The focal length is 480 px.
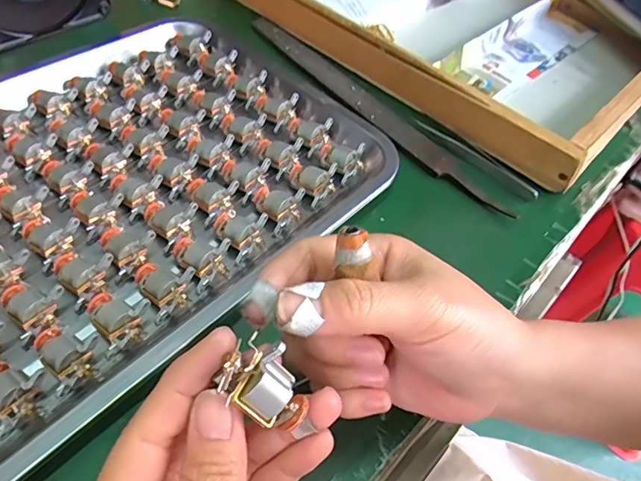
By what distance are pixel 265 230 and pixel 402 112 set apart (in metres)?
0.171

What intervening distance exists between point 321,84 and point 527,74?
205 millimetres

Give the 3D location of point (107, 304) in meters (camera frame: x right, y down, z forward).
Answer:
(-0.113, 0.034, 0.254)

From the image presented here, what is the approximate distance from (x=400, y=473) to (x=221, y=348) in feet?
0.542

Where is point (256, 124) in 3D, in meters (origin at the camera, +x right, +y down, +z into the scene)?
(-0.048, -0.086, 0.354)

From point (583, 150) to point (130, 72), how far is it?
1.137 feet

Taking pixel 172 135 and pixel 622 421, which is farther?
pixel 172 135

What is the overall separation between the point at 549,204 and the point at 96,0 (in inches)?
17.07

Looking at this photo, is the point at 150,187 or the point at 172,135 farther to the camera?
the point at 172,135

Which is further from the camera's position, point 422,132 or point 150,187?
point 422,132

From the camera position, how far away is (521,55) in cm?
49.4

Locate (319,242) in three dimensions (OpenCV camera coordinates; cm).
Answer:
(-0.1, 0.1, 20.0)

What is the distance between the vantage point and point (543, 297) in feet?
1.173

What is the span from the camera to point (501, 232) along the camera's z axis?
0.333 meters

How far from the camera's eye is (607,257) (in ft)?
2.762

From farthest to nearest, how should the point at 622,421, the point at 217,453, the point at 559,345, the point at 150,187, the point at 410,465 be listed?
the point at 150,187, the point at 410,465, the point at 622,421, the point at 559,345, the point at 217,453

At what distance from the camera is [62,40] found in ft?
1.433

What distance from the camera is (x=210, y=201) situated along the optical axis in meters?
0.307

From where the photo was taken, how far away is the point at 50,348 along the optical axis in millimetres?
236

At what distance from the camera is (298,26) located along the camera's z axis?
1.486 feet

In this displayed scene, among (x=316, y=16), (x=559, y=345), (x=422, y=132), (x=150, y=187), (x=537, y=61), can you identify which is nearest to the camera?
(x=559, y=345)

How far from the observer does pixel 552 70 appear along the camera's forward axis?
47.7 cm

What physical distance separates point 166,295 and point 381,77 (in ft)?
0.893
